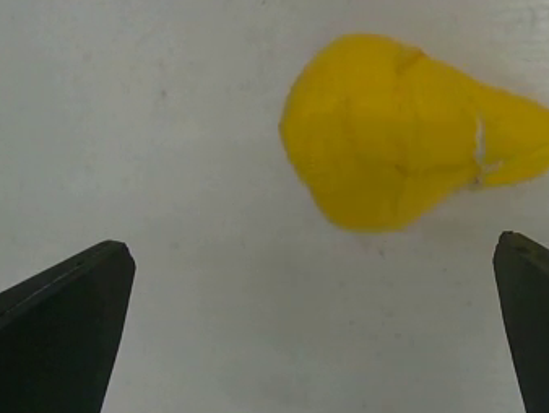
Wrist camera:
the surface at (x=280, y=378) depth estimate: 27.1 cm
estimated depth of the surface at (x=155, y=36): 26.6 cm
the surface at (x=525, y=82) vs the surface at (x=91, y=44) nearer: the surface at (x=525, y=82)
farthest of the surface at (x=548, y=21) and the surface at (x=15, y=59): the surface at (x=15, y=59)
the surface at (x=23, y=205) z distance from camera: 30.6 cm
